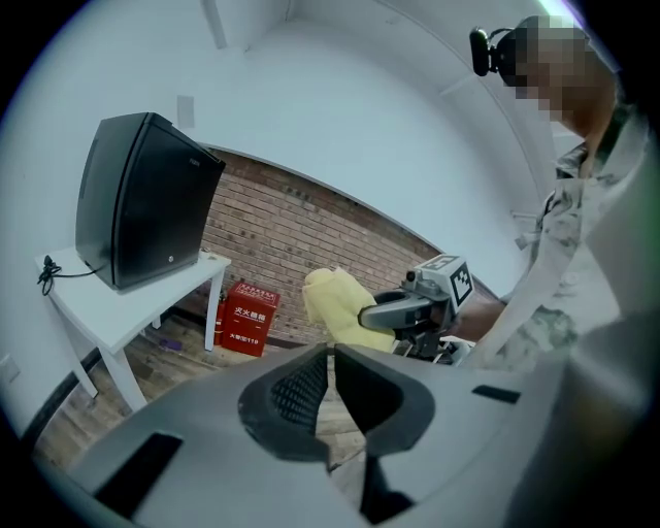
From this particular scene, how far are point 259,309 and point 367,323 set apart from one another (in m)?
1.013

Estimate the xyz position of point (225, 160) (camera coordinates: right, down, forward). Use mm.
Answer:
(-763, -772, 886)

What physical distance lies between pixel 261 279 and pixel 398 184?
1329 mm

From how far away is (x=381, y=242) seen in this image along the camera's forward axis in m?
1.318

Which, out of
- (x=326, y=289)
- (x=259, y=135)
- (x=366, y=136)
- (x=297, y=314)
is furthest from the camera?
(x=297, y=314)

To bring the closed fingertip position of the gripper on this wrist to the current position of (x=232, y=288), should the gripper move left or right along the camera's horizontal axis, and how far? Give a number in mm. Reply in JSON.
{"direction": "left", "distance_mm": 695}

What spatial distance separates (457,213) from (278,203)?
1736mm

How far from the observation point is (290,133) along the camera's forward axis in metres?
0.830

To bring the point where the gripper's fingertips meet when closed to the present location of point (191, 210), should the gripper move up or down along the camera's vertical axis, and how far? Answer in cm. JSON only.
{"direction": "up", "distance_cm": 25.8}

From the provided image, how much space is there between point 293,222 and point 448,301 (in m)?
1.100

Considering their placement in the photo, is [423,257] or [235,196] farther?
[423,257]

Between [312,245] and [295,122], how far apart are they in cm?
90.5

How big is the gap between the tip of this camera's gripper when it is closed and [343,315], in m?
0.072

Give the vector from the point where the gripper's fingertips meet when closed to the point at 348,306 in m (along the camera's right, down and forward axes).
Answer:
(0.014, -0.003, 0.073)

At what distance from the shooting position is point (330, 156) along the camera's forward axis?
0.931 m

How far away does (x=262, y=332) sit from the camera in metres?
1.057

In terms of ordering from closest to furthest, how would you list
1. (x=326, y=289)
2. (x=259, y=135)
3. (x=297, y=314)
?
1. (x=326, y=289)
2. (x=259, y=135)
3. (x=297, y=314)

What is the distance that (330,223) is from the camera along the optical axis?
118.3 cm

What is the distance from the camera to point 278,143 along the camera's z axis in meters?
0.831

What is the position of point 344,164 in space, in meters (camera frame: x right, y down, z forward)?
(0.108, -0.704, 0.969)

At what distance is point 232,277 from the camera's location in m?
1.103

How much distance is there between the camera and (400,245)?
4.499 ft

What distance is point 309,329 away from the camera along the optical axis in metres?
1.364

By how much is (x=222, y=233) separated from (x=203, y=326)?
0.839 m

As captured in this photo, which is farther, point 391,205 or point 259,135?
point 391,205

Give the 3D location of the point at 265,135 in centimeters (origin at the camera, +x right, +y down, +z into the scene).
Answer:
(-41.5, -84.5, 79.5)

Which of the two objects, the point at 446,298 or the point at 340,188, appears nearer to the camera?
the point at 446,298
